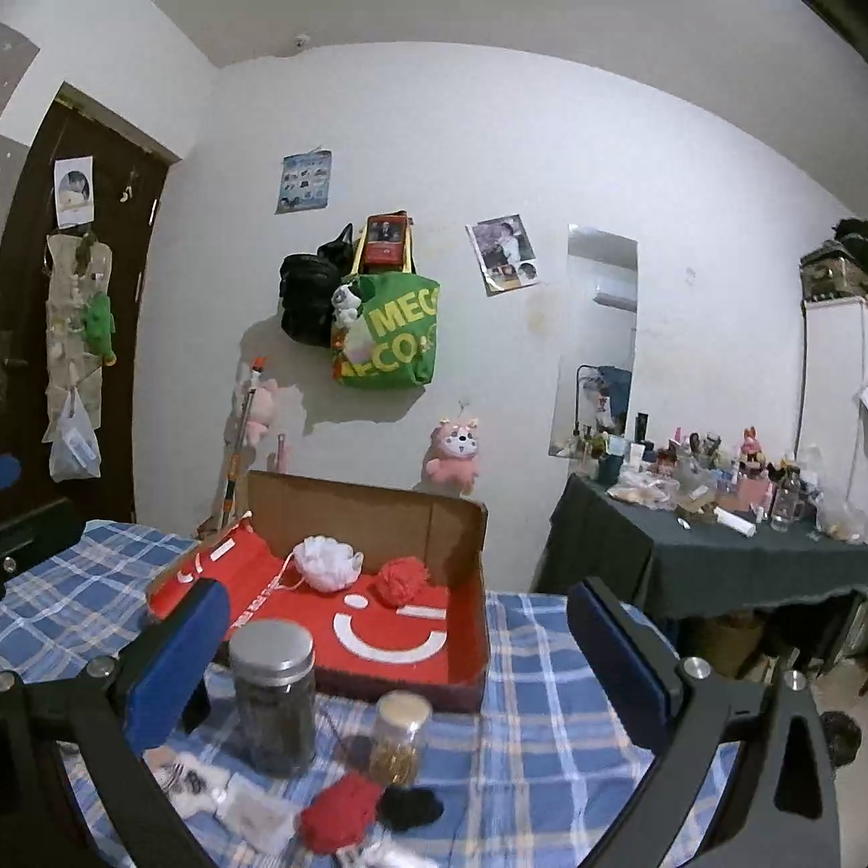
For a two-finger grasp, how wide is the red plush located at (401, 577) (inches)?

Around 3.0 in across.

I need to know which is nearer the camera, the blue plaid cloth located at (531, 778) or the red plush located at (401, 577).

That's the blue plaid cloth.

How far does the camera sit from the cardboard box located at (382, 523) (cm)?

It's about 57.9 cm away.

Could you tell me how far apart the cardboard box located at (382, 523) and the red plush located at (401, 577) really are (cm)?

About 9.0 cm, straight-line.

